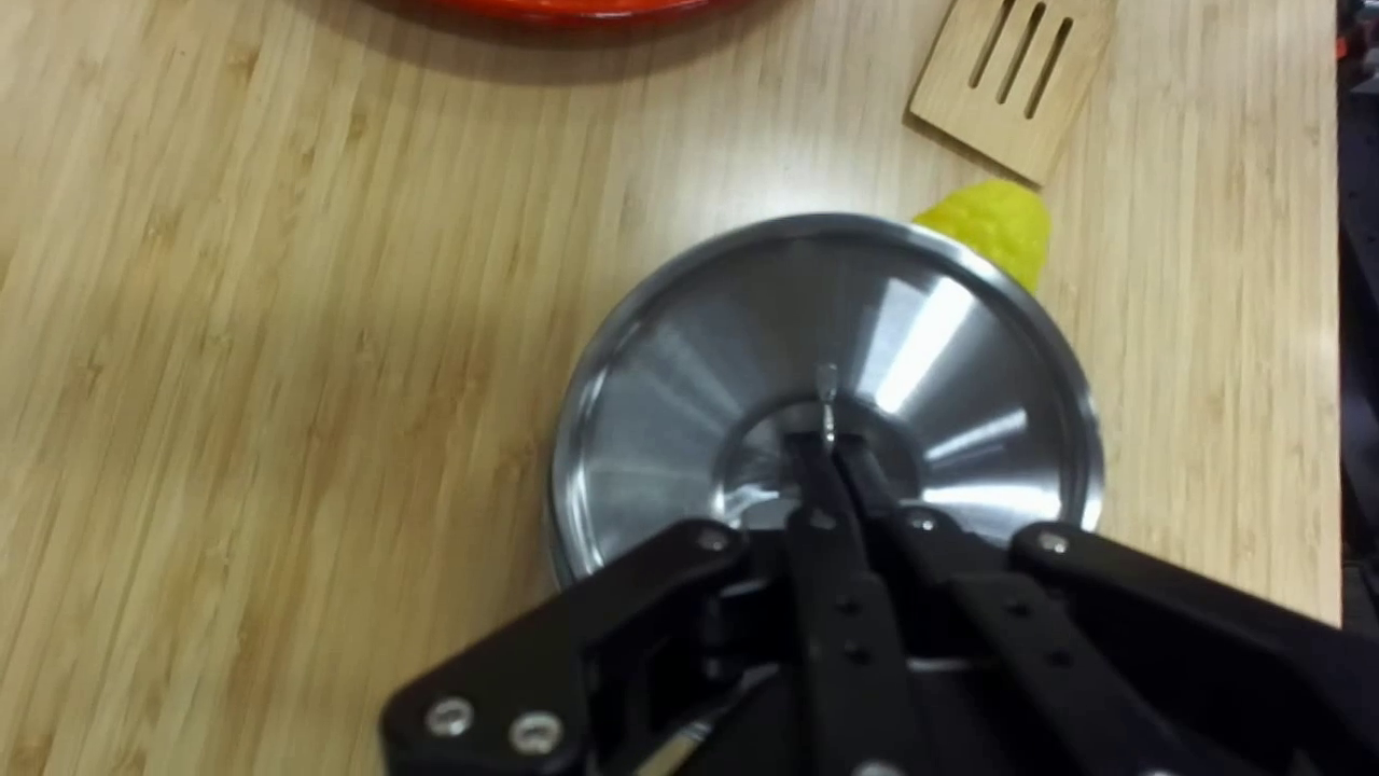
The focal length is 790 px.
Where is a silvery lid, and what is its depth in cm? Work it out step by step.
Location: (691, 399)
Endpoints: (561, 411), (1077, 364)
Span in pixels = sqrt((1077 - 561)^2 + (411 - 364)^2) = 518 px
Actual span: about 11.1 cm
Distance = focal length * actual span / span in pixels = 790 * 11.1 / 518 = 16.9 cm
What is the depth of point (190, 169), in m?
0.242
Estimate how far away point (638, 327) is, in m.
0.173
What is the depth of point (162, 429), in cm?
23.0
